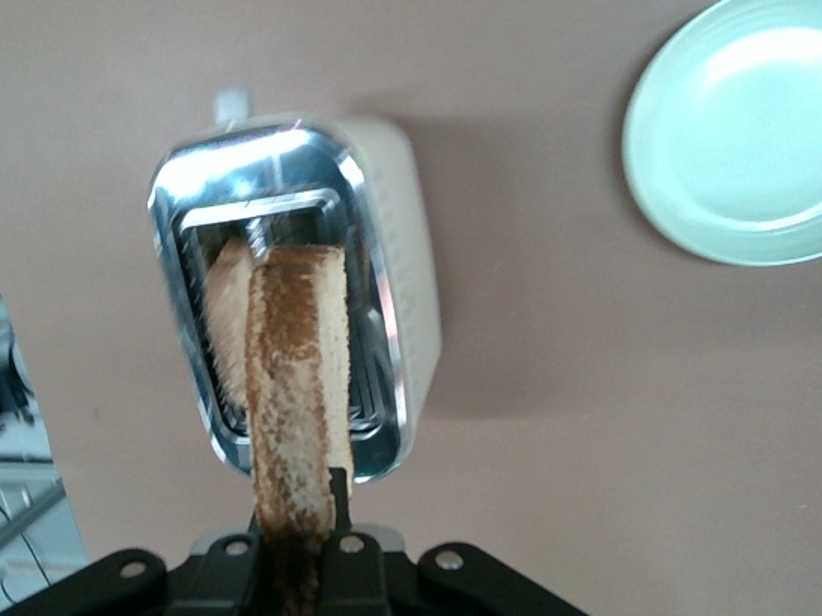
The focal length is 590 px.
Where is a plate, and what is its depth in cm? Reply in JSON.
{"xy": [723, 122], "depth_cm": 42.8}
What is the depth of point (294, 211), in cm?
35.3
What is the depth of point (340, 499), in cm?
14.2
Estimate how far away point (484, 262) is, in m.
0.513
